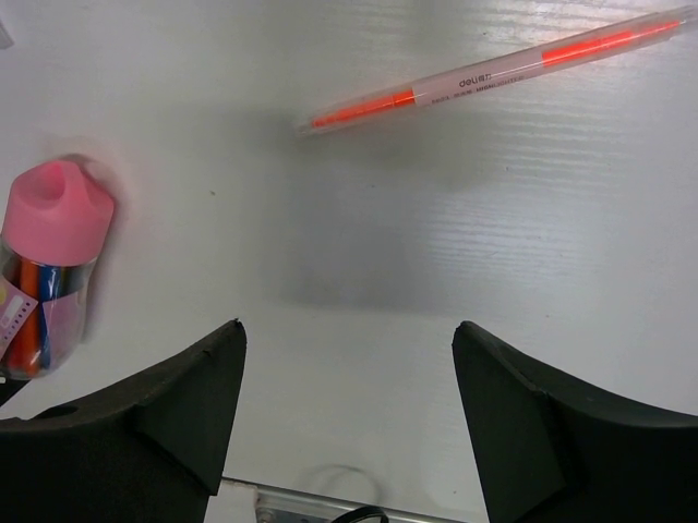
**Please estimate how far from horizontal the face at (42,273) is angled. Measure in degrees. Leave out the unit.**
23

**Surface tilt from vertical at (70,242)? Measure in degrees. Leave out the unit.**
40

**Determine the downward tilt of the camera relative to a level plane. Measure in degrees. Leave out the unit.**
59

